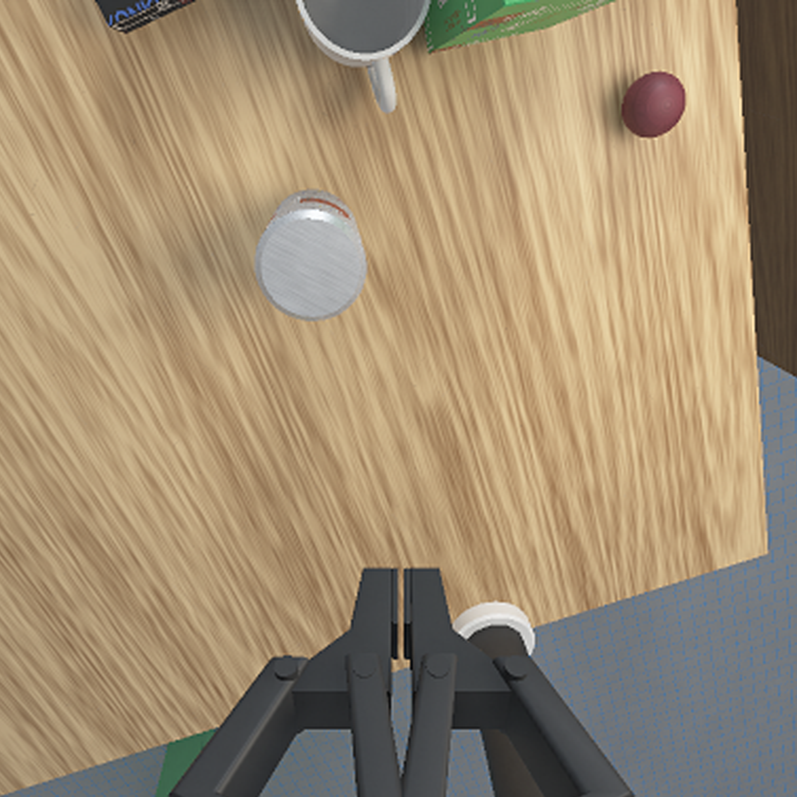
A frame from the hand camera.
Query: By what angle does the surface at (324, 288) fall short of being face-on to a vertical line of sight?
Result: around 0 deg
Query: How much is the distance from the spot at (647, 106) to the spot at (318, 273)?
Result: around 26 centimetres
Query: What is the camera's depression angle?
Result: around 65 deg
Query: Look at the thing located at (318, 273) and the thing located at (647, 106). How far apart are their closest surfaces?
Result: around 21 centimetres
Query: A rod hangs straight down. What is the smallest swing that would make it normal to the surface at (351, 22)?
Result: around 0 deg
